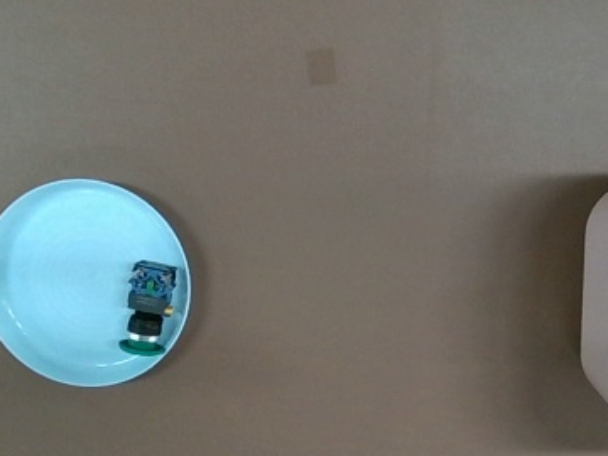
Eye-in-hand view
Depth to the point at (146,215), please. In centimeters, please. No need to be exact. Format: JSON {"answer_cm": 57}
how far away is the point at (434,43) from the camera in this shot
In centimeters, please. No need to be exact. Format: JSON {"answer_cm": 55}
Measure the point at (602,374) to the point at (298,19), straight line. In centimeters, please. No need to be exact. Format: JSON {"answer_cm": 37}
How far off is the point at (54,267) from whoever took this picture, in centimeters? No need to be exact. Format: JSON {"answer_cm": 58}
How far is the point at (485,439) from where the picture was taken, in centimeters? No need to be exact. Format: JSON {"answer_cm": 59}
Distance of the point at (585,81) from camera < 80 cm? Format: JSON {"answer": true}
